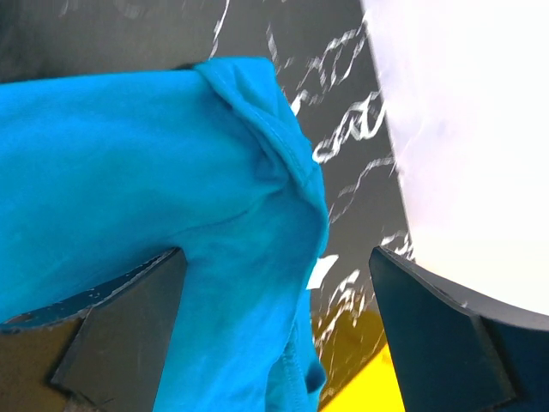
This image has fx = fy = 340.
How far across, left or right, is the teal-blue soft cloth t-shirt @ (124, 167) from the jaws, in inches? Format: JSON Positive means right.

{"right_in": -2.0}

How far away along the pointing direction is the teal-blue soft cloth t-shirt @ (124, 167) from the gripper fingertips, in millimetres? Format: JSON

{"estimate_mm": 6}

